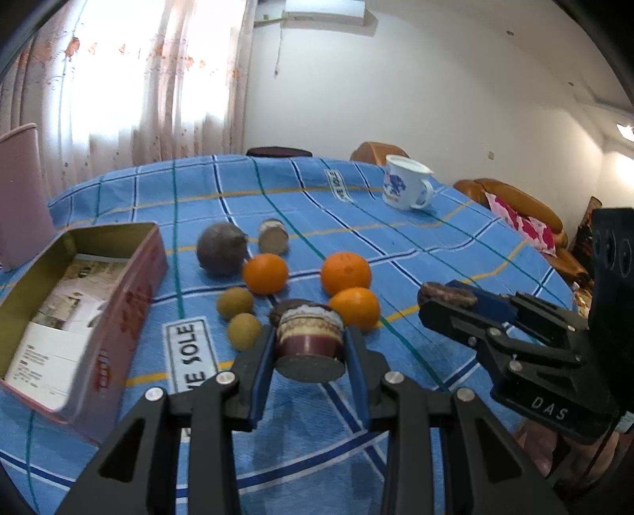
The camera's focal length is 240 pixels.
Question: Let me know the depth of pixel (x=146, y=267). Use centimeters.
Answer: About 17.0 cm from the camera.

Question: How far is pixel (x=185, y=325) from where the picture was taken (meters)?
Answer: About 0.165 m from the camera.

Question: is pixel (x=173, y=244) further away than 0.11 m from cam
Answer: yes

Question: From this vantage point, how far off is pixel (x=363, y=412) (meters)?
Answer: Depth: 0.070 m.

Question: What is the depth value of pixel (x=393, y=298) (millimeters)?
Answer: Somewhere near 225 mm.

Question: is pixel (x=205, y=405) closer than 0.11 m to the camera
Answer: yes

